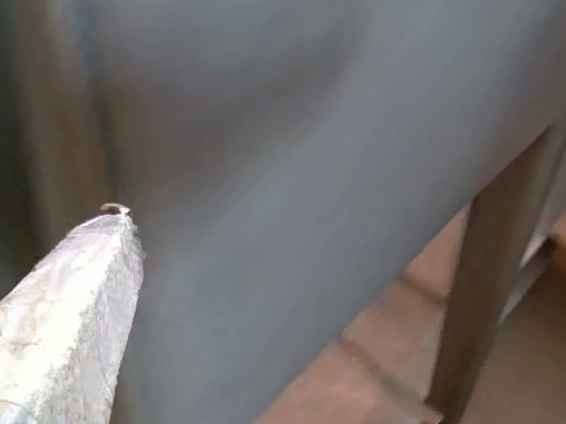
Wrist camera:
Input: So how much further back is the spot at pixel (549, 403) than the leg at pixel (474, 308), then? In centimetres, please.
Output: 28.1 cm
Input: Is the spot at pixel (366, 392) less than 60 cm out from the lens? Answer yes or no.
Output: no
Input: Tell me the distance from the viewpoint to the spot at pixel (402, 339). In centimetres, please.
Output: 95.1 cm
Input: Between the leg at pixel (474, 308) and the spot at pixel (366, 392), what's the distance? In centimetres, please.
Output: 31.8 cm
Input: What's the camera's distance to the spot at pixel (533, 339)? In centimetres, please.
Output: 96.8 cm
